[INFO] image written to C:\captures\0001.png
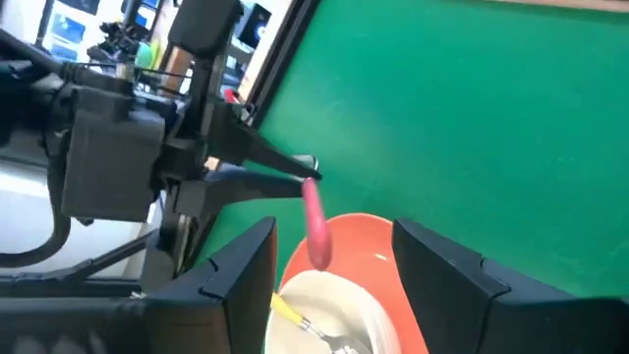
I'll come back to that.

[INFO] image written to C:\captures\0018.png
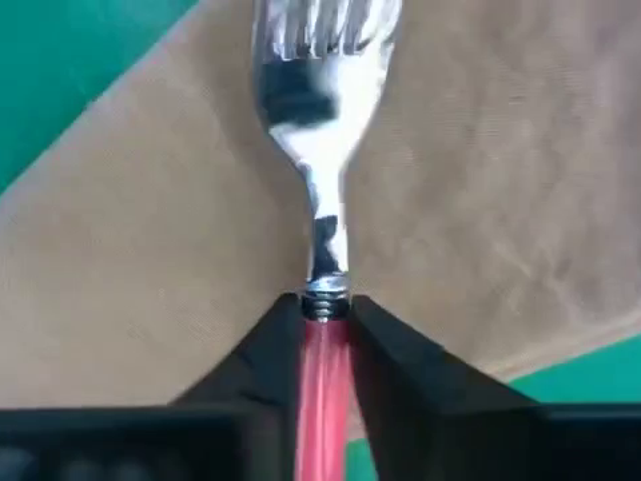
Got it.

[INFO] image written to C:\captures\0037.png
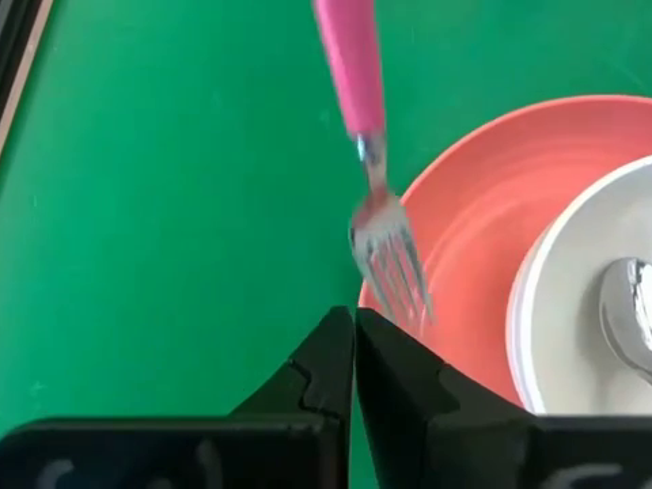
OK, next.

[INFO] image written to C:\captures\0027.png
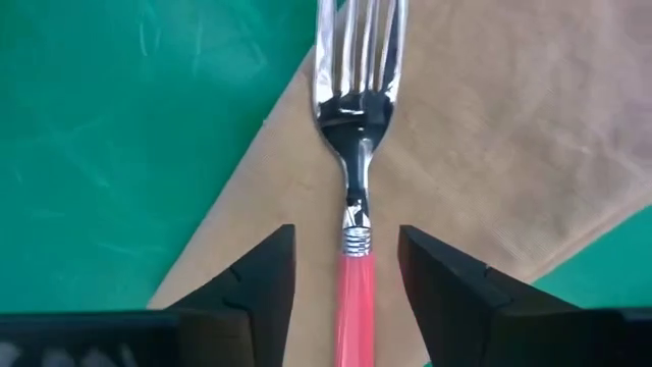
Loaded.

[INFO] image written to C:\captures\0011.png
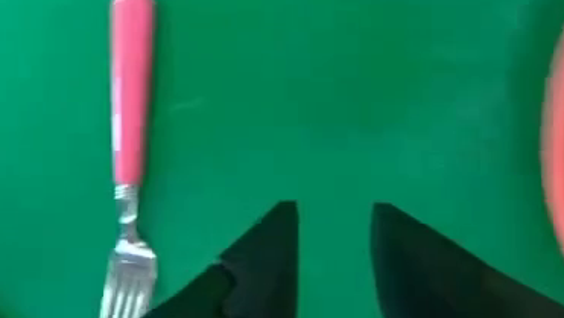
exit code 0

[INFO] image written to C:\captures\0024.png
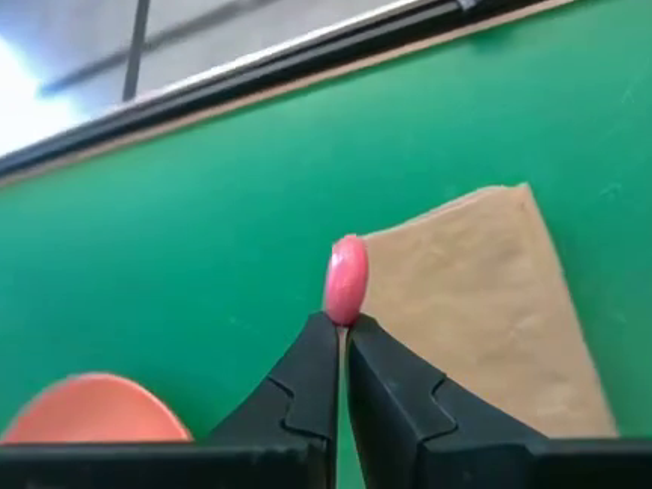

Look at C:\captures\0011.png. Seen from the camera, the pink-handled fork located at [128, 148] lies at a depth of 27 cm.
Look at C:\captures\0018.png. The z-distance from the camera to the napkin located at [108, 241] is 10 cm.
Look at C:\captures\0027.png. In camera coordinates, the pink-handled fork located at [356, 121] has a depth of 11 cm.
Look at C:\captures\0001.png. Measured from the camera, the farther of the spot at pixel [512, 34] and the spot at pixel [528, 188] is the spot at pixel [512, 34].
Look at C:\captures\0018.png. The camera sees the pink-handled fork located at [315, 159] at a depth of 9 cm.
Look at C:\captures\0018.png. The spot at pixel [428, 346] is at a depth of 8 cm.
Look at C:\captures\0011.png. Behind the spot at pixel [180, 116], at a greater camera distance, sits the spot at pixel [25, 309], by 5 cm.
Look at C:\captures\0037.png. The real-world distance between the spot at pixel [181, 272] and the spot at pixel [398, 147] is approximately 15 cm.
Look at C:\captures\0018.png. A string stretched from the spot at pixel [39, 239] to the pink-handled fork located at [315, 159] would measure 7 cm.
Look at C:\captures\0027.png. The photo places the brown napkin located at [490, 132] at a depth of 11 cm.
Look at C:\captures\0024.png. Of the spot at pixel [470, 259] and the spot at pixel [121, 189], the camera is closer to the spot at pixel [470, 259].
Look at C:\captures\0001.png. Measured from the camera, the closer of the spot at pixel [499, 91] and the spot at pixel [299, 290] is the spot at pixel [499, 91].
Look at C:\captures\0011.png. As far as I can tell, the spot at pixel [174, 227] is 28 cm from the camera.
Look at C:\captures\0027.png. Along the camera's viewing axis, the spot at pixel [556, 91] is 10 cm out.
